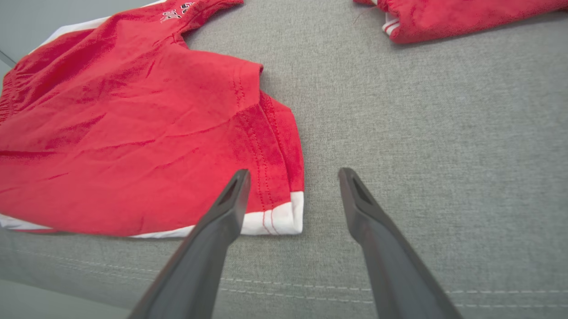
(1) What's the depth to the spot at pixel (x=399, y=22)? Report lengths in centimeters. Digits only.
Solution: 13.9
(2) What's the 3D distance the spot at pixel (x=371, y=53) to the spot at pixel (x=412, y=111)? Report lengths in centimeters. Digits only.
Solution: 5.3
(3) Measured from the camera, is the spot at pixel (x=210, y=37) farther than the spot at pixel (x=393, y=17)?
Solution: yes
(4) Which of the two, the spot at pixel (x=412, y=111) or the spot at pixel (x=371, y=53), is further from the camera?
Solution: spot at pixel (x=371, y=53)
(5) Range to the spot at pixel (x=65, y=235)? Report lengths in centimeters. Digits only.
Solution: 18.1
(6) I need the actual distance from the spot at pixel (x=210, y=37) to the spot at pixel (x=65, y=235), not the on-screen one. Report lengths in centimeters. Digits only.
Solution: 21.5
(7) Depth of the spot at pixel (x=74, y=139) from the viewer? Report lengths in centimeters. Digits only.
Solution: 19.5
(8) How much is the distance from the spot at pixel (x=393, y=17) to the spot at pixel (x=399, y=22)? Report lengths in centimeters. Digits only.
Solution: 2.1
